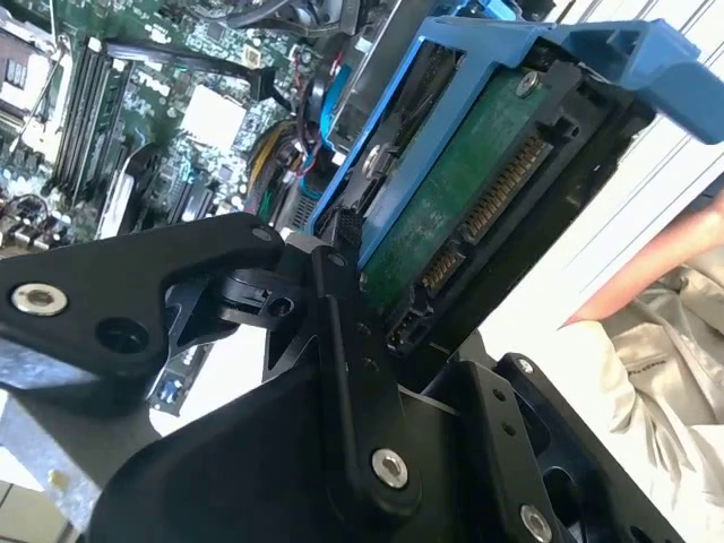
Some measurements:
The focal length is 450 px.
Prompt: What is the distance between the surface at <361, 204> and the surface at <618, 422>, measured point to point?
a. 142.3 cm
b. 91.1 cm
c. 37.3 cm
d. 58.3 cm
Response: d.

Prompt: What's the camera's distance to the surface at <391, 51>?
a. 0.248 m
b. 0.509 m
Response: a.

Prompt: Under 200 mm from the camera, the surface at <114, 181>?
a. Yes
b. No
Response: b.

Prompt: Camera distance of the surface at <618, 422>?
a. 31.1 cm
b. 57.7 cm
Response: b.

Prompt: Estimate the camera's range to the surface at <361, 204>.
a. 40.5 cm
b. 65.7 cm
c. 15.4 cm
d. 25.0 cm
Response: c.

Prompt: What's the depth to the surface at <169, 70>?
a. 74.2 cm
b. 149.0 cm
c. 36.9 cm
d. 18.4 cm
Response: c.

